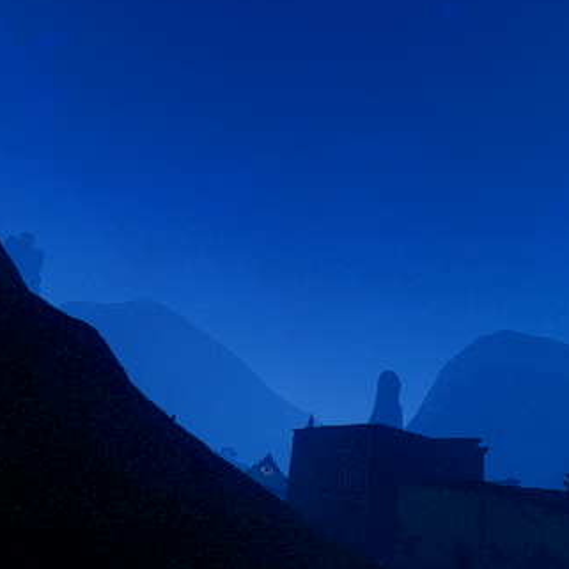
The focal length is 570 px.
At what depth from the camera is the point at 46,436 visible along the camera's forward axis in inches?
794

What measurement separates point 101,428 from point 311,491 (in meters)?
37.8

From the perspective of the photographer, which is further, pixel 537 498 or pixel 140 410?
pixel 537 498

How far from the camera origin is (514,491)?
4875cm

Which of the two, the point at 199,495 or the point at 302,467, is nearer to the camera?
the point at 199,495

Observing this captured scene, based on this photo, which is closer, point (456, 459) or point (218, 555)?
point (218, 555)

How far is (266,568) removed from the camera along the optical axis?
92.3ft

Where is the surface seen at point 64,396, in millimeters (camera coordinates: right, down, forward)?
(-9905, 4873, 25187)

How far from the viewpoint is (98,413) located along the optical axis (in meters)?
30.1

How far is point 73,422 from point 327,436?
42.1m

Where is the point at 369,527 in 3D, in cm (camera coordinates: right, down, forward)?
(649, 1992, 5417)

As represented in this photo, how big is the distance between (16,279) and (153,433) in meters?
17.3

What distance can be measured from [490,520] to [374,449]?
12358 mm

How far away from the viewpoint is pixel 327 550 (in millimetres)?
37281

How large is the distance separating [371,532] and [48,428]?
130ft

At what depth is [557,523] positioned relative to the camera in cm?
4790

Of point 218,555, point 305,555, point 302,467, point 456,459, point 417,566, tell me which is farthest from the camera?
point 302,467

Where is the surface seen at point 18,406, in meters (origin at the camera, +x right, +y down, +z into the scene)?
(-10.08, 4.53, 21.06)

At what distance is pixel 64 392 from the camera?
25425 mm

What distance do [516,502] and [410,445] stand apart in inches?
475

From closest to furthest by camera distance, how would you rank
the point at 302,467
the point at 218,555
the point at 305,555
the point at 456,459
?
the point at 218,555 → the point at 305,555 → the point at 456,459 → the point at 302,467

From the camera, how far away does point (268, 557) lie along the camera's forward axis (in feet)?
96.8

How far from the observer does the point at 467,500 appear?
46966 mm
